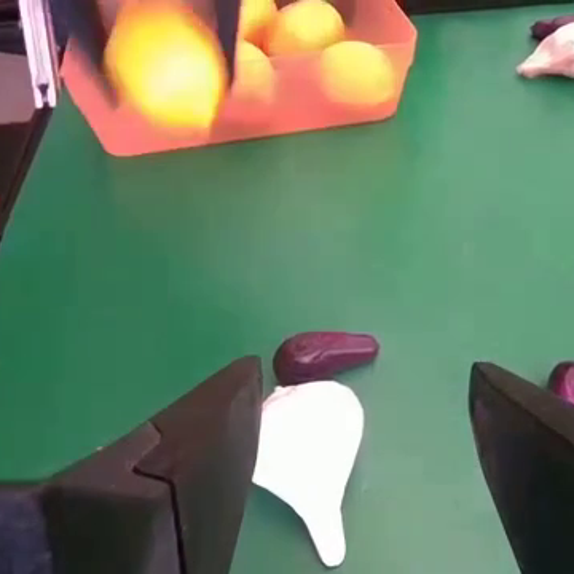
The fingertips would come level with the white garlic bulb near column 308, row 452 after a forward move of 3.3 in.
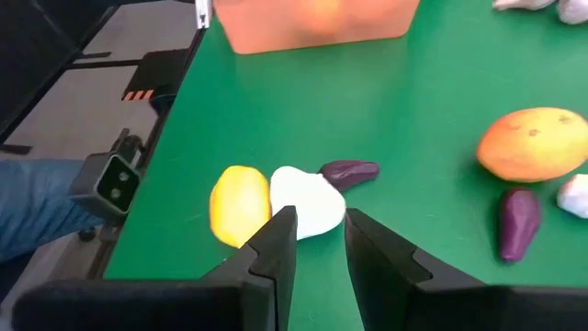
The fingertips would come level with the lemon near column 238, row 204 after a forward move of 3.8 in.
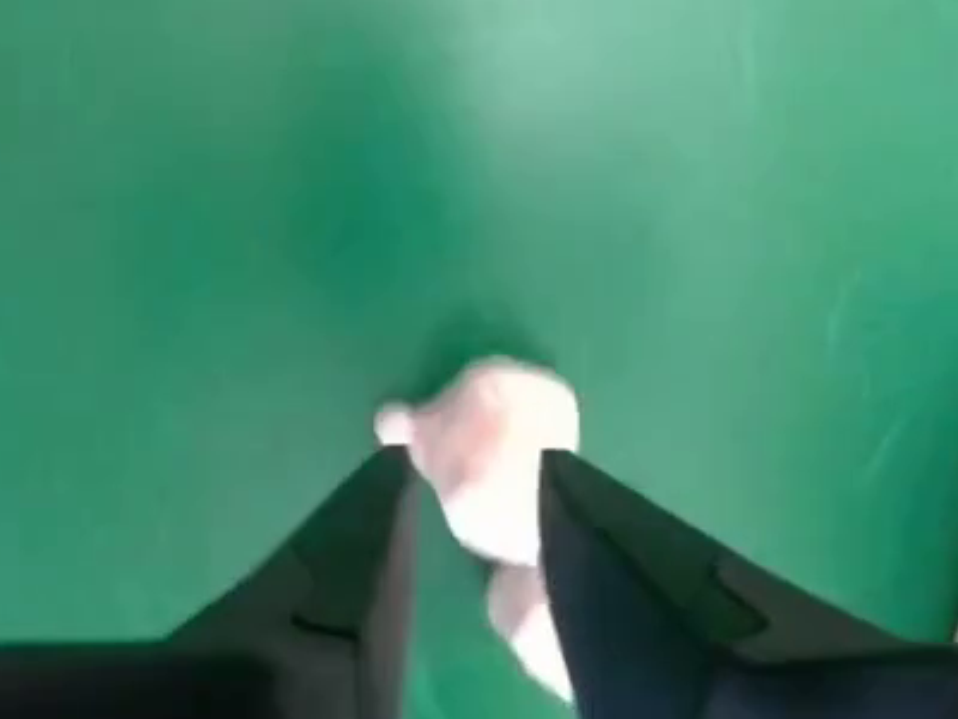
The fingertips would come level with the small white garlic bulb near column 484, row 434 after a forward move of 1.1 in.
